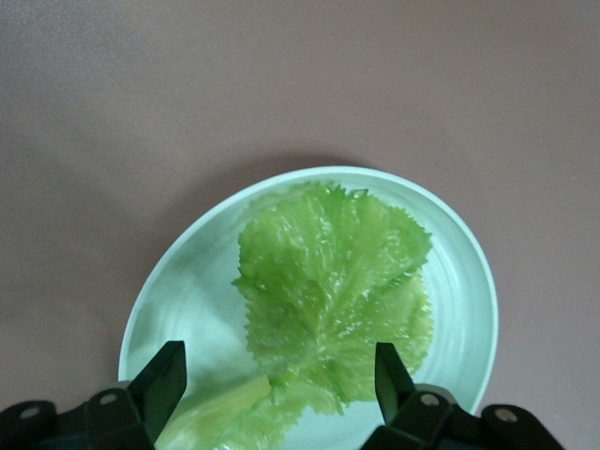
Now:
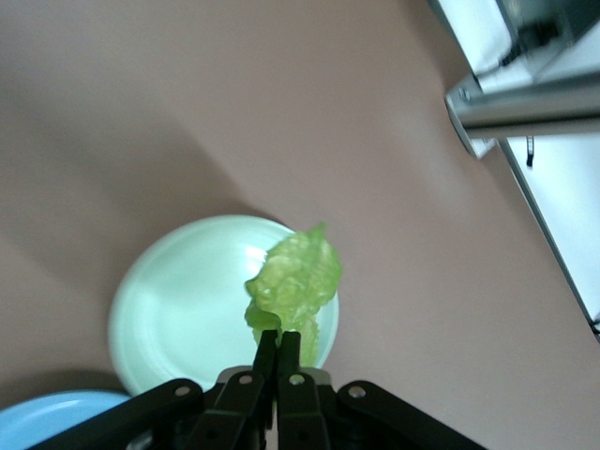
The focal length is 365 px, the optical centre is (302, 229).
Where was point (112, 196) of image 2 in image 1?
[89, 150]
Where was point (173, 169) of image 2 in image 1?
[194, 91]
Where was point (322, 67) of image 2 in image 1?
out of view
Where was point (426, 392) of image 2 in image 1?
out of view
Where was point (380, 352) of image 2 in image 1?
[543, 375]
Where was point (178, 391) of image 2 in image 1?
on the gripper
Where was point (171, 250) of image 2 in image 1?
[204, 240]
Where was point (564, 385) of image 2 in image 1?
out of view
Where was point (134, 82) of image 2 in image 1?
out of view
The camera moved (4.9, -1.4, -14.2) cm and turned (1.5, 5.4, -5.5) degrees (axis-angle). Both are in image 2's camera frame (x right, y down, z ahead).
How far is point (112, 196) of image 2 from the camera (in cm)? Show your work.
Same point in image 1: (89, 150)
Lens distortion: small
Without the rotation = (89, 150) rotated by (-1.5, -5.4, 5.5) degrees = (50, 133)
Shift in y = 133 - 196 = -63 px
Pixels from centre = 133 - 229 = -96 px
Depth = (focal length * move down - pixels from centre * move ahead) / shift = (365 * (-1.4) - (-96) * (-14.2)) / (-63) = (-511 - 1363.2) / (-63) = -1874.2 / (-63) = 29.7 cm
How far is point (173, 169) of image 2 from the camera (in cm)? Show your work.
Same point in image 1: (194, 91)
Lens distortion: small
Without the rotation = (194, 91) rotated by (-1.5, -5.4, 5.5) degrees = (171, 86)
Shift in y = 86 - 169 = -83 px
Pixels from centre = 86 - 229 = -143 px
Depth = (focal length * move down - pixels from centre * move ahead) / shift = (365 * (-1.4) - (-143) * (-14.2)) / (-83) = (-511 - 2030.6) / (-83) = -2541.6 / (-83) = 30.6 cm
